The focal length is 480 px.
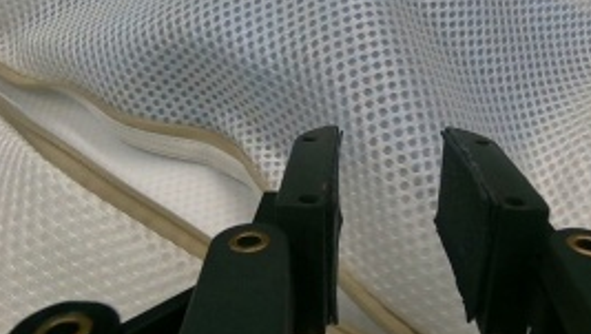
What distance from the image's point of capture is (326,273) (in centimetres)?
7.7

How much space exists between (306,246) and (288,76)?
3.69 inches

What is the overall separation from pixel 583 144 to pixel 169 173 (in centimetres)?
15.9

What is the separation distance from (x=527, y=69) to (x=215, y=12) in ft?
0.395

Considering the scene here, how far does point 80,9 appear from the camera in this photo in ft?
0.700

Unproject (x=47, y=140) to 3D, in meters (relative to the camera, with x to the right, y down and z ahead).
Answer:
(-0.100, -0.011, 0.208)

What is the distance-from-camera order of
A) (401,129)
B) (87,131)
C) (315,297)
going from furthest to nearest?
1. (87,131)
2. (401,129)
3. (315,297)

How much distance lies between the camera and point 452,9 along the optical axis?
17.2 cm

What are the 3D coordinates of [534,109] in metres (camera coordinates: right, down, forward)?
(0.092, -0.022, 0.175)

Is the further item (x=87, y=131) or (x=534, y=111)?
(x=87, y=131)

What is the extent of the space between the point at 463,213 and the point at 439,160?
44 mm

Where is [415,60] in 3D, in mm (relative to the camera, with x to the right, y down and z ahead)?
(38, -33, 146)

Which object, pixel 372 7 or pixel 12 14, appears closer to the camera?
pixel 372 7

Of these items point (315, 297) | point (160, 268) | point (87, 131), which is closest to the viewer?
point (315, 297)

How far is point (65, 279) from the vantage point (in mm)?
160

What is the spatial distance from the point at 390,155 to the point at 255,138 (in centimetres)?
5.8

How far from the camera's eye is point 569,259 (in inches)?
2.47

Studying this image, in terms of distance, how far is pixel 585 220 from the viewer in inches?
6.00

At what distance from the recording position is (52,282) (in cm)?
16.0

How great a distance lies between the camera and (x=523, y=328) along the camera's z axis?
0.247 feet

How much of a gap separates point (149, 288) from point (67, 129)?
9.4 centimetres

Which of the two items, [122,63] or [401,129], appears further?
[122,63]

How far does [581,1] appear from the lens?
18.7 cm
